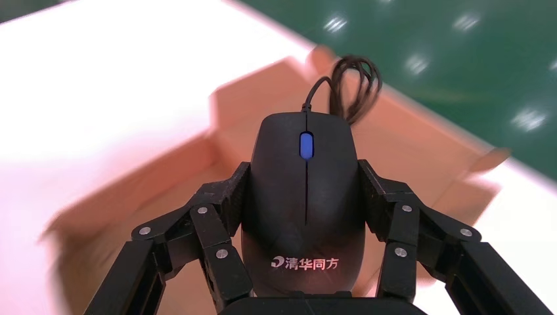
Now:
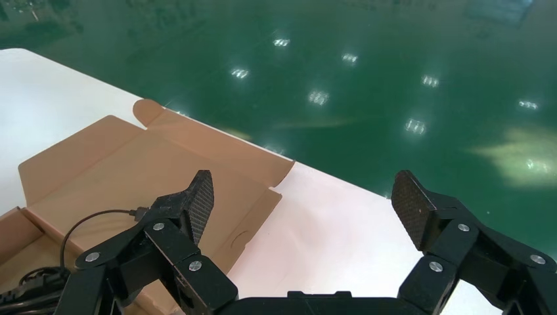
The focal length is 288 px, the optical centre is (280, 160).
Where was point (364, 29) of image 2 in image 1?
out of view
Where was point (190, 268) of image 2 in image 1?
on the gripper
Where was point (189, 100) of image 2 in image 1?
hidden
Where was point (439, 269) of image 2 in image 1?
on the gripper
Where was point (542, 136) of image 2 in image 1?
out of view
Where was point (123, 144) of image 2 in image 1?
[298, 91]
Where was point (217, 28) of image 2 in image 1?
out of view
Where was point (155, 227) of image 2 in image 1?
on the gripper
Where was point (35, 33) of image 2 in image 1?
out of view
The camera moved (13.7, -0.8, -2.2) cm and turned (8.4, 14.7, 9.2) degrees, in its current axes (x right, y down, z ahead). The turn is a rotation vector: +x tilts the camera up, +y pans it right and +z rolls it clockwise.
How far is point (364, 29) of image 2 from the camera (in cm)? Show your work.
Match in image 1: out of view, so can't triangulate
Depth ~ 212.0 cm
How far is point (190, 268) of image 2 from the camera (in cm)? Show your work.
Match in image 1: it moves with the camera, so can't triangulate
Depth ~ 8.0 cm
